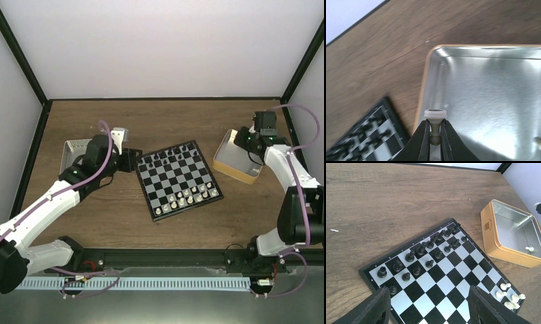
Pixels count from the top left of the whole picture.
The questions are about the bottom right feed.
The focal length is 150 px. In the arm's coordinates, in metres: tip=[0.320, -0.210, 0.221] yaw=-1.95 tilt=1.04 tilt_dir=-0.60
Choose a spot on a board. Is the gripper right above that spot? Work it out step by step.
Board: pixel (438, 274)
Spot straight below the gripper: (391, 319)
Gap right in the picture ≈ 0.090 m
Gap up in the picture ≈ 0.088 m
Picture right, in the arm's axes = (cos(yaw), sin(yaw)) = (cos(-1.95), sin(-1.95)) = (-0.370, -0.929)
Picture up, in the arm's axes = (-sin(yaw), cos(yaw)) = (0.929, -0.370)
Move = gap right × picture right + gap up × picture up = 0.090 × (-0.370, -0.929) + 0.088 × (0.929, -0.370) = (0.048, -0.116) m
New position = tip + move = (0.320, -0.210) + (0.048, -0.116) = (0.368, -0.326) m
Length of the move = √(0.048² + (-0.116)²) = 0.126 m
Lined up (within 0.02 m)? 0.126 ≥ 0.02, so no
